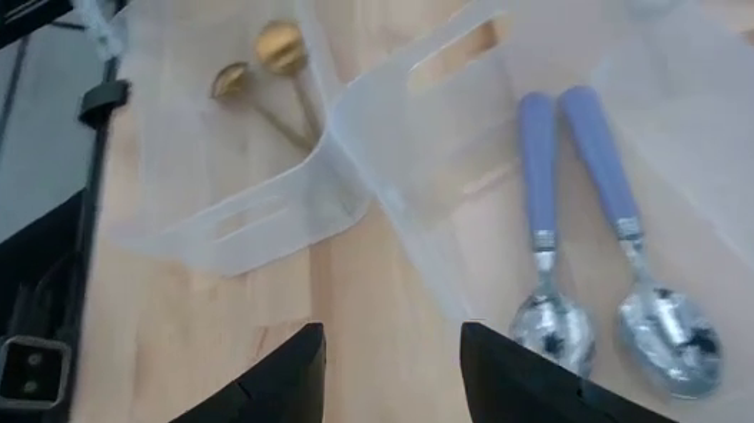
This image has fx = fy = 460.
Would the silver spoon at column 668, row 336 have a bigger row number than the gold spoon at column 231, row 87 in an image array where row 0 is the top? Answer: yes
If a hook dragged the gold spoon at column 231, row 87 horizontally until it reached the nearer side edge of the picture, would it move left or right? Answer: left
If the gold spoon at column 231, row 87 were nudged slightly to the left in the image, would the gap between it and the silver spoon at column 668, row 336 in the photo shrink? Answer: no
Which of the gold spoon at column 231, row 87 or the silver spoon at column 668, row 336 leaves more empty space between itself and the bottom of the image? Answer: the gold spoon
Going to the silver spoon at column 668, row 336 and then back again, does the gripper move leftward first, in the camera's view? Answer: no
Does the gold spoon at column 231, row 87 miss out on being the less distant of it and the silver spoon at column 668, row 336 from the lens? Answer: yes
